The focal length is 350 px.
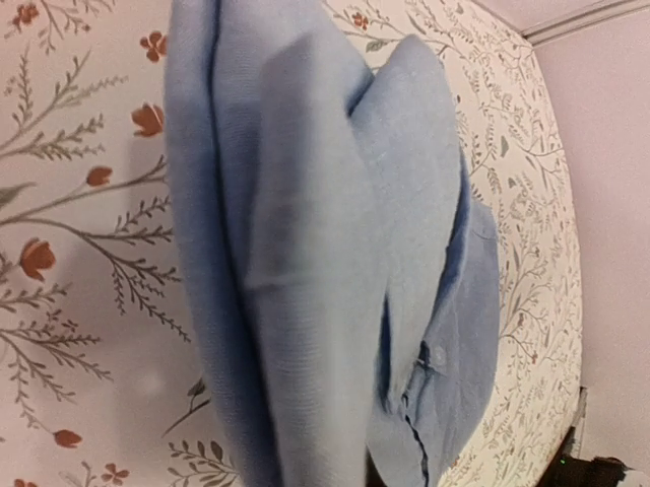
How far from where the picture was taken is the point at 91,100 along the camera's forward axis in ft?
0.382

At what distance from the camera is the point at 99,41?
11.7 cm

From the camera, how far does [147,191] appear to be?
0.428 ft

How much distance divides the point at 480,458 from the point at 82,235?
0.366m

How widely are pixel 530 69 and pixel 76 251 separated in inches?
23.60

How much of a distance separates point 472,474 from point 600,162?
1.748ft

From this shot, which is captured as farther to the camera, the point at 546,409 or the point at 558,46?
the point at 558,46

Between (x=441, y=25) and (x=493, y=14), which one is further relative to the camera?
(x=493, y=14)

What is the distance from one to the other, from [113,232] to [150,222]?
1.7 cm

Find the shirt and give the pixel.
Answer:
(325,254)

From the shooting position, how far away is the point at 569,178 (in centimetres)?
48.6

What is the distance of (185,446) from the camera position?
0.128 meters

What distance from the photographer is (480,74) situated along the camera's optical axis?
0.313 m

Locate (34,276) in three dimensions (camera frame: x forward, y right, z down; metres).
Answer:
(0.101, -0.111, 0.014)

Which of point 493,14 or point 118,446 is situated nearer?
point 118,446

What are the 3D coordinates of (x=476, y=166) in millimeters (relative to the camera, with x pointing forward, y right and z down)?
(281, 136, -64)

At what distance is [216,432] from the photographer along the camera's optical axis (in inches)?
5.42

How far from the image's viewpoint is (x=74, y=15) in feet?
0.356
